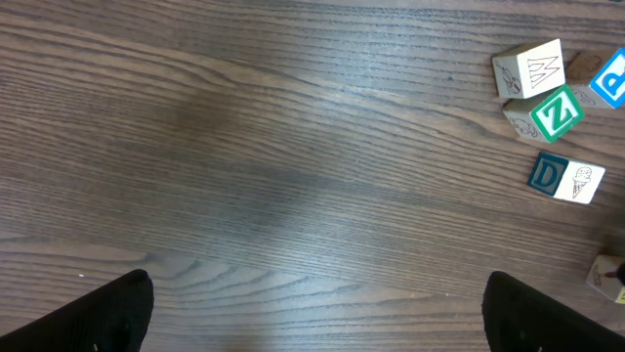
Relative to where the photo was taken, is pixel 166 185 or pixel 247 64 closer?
pixel 247 64

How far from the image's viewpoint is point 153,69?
0.723 feet

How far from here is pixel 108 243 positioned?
256mm

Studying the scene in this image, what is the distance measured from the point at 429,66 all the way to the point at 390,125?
0.167 feet

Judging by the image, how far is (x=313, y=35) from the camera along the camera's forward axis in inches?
8.70

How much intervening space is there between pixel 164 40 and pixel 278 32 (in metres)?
0.078

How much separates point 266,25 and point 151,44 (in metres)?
0.079

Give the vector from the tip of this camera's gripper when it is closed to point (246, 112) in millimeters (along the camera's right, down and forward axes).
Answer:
(-48, -81, 138)

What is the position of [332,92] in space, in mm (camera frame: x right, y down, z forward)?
(14, -62, 233)

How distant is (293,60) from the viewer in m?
0.225

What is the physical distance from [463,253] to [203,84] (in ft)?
0.839

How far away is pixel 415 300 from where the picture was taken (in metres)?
0.291

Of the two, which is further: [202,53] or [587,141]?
[587,141]

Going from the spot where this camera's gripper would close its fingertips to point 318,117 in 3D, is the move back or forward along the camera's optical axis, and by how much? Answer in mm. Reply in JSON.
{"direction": "forward", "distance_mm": 142}

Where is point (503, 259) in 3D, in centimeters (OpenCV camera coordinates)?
(17.1, 7.4, 28.4)

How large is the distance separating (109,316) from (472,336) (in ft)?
1.101

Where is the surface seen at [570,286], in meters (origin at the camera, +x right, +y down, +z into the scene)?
(0.244, 0.103, 0.297)

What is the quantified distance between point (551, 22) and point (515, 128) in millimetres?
78

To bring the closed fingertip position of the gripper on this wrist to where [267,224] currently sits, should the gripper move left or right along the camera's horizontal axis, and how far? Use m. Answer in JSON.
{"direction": "left", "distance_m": 0.037}

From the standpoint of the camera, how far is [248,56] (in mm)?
222

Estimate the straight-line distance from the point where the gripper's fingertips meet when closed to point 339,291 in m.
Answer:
0.202

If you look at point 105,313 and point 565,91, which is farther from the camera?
point 565,91

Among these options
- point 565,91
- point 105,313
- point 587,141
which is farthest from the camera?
point 587,141

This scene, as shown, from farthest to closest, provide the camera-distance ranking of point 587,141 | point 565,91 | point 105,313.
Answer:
point 587,141, point 565,91, point 105,313

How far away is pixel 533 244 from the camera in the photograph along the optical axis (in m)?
0.282

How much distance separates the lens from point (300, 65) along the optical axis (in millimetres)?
226

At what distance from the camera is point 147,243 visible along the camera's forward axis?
25.8 cm
